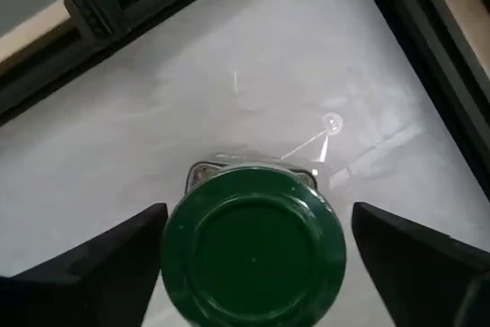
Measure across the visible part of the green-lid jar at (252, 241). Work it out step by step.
True span ~ 4.5 cm
Edges: (161, 241), (344, 241)
Span in pixels = 344 - 161 = 183 px
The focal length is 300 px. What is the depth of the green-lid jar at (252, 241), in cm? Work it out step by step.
Distance from the camera = focal length * true span / span in pixels = 300 * 4.5 / 183 = 7.4 cm
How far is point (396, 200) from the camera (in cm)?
17.9
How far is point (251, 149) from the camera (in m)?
0.18
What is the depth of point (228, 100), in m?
0.17
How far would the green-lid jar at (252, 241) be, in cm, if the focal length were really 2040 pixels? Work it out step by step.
Distance from the camera = focal length * true span / span in pixels = 2040 * 4.5 / 183 = 50.2 cm
